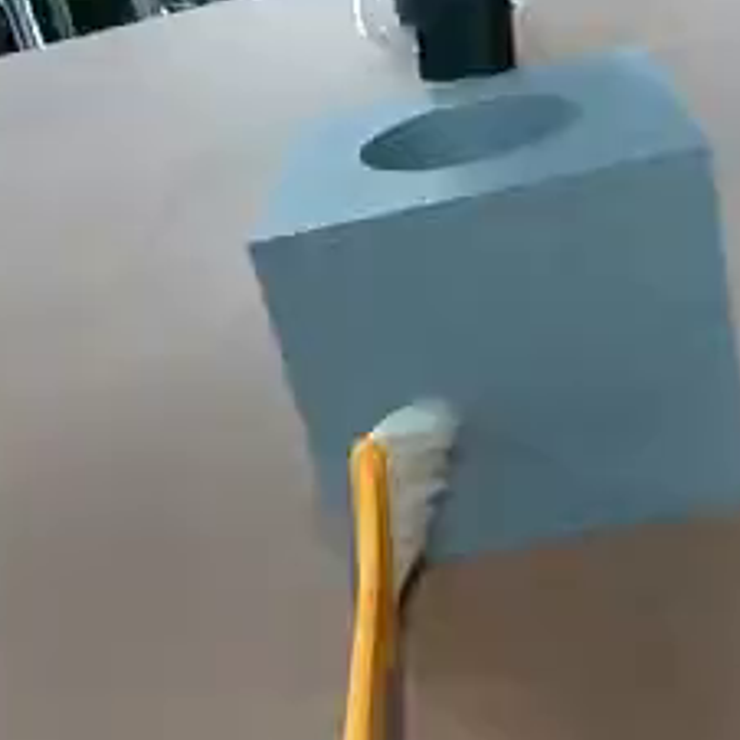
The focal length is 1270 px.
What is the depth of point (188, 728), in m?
0.244
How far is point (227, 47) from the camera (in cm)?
106.7
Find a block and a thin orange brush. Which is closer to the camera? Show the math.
Block: pixel (509, 296), depth ≈ 24.5 cm
Thin orange brush: pixel (365, 627), depth ≈ 16.2 cm
Depths: 16.2 < 24.5
Closer: thin orange brush
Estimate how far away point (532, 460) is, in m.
0.263
